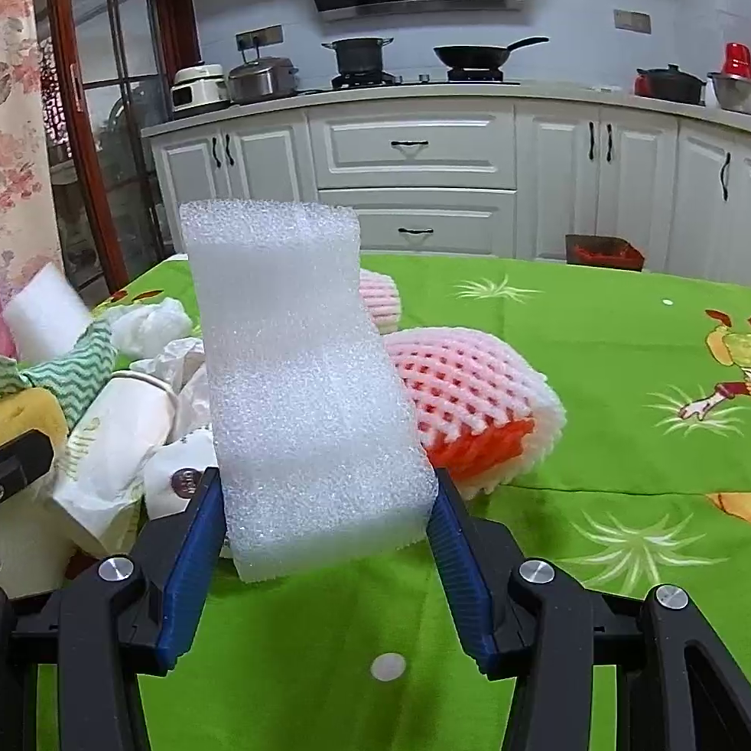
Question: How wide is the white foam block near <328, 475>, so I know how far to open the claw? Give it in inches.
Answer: 1.9 inches

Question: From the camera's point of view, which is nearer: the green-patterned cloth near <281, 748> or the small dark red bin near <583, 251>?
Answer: the green-patterned cloth

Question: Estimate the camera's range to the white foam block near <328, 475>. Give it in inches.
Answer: 4.3 inches

